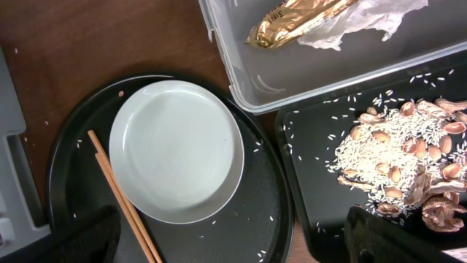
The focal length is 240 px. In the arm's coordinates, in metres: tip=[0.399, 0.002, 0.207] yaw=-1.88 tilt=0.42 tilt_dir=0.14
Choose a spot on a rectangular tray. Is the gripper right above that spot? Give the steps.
Rectangular tray: at (325, 199)
Going straight down, the gripper lands at: (263, 150)
Error right in the picture: about 0.075 m
Error up in the picture: about -0.059 m
Picture right, in the arm's axes = (cos(yaw), sin(yaw)) = (cos(-1.88), sin(-1.88)) = (-0.304, -0.953)
Picture up, in the arm's axes = (-sin(yaw), cos(yaw)) = (0.953, -0.304)
Move = error right * picture right + error up * picture up = 0.075 * (-0.304, -0.953) + (-0.059) * (0.953, -0.304) = (-0.079, -0.054) m
Goal = tip + move = (0.399, 0.002) + (-0.079, -0.054) = (0.320, -0.052) m
Length of the move = sqrt((-0.079)^2 + (-0.054)^2) = 0.096 m
Lined up (within 0.02 m)? 0.096 >= 0.02, so no
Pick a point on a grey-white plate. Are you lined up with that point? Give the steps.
Grey-white plate: at (176, 145)
Going straight down, the gripper lands at: (263, 150)
Error right in the picture: about -0.118 m
Error up in the picture: about 0.002 m
Picture right, in the arm's axes = (cos(yaw), sin(yaw)) = (cos(-1.88), sin(-1.88)) = (-0.304, -0.953)
Picture up, in the arm's axes = (-sin(yaw), cos(yaw)) = (0.953, -0.304)
Move = error right * picture right + error up * picture up = -0.118 * (-0.304, -0.953) + 0.002 * (0.953, -0.304) = (0.038, 0.112) m
Goal = tip + move = (0.399, 0.002) + (0.038, 0.112) = (0.437, 0.114) m
Length of the move = sqrt(0.038^2 + 0.112^2) = 0.118 m
Lined up (within 0.02 m)? 0.118 >= 0.02, so no
